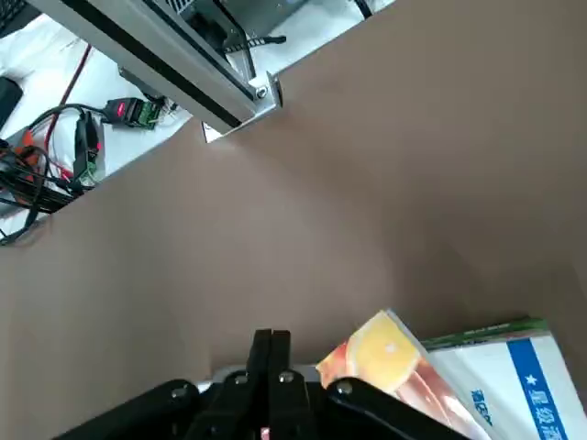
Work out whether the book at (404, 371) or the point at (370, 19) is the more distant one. The more distant is the point at (370, 19).
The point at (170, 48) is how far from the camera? 9.1 inches or so.
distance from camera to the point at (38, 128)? Maybe 20.4 inches.
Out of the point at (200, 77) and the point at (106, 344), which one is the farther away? It's the point at (106, 344).
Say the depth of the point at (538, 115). 8.3 inches.
